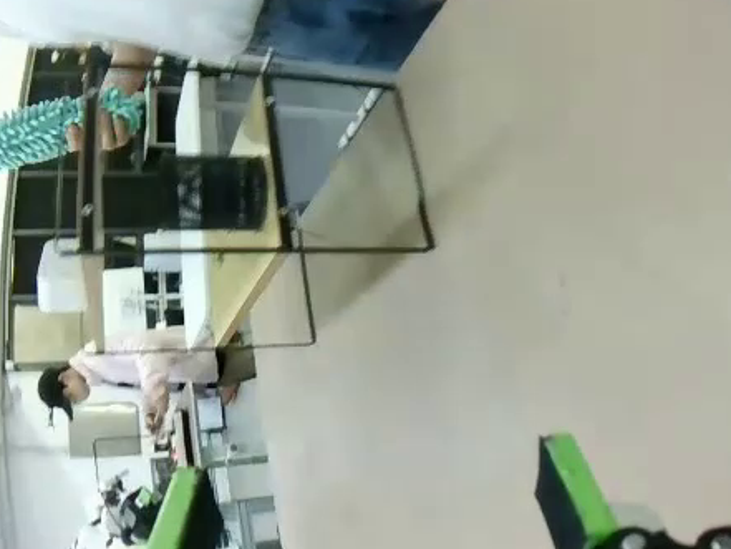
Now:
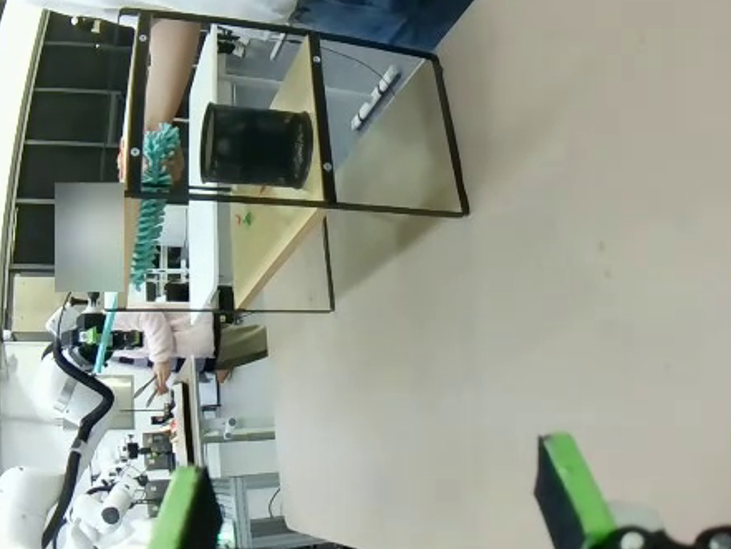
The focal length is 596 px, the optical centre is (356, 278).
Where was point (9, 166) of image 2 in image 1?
[4, 198]
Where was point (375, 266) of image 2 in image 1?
[349, 299]
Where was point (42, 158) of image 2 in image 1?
[37, 189]
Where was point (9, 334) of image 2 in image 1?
[11, 365]
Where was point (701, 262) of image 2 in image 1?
[660, 301]
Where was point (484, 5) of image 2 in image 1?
[438, 34]
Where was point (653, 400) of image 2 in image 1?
[617, 442]
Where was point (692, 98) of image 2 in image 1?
[645, 127]
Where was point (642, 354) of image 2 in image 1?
[604, 395]
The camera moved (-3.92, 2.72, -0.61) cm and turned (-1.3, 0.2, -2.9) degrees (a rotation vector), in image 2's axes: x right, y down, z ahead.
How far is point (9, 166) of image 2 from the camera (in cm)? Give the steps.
In image 1: (4, 198)
Lens distortion: too large to triangulate
Estimated depth ≈ 553.7 cm
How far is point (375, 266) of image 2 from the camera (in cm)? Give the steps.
In image 1: (349, 299)
Lens distortion: small
With the camera's turn undone = (349, 299) rotated by (1.3, -0.2, 2.9) degrees = (346, 285)
Disparity in x = 346 − 375 = -29 px
Pixels from centre = 346 − 356 = -10 px
Depth = (focal length × move right − pixels from centre × move ahead) / disparity = (596 × (-3.92) − (-10) × (-0.61)) / (-29) = (-2336.32 − 6.1) / (-29) = -2342.42 / (-29) = 80.8 cm
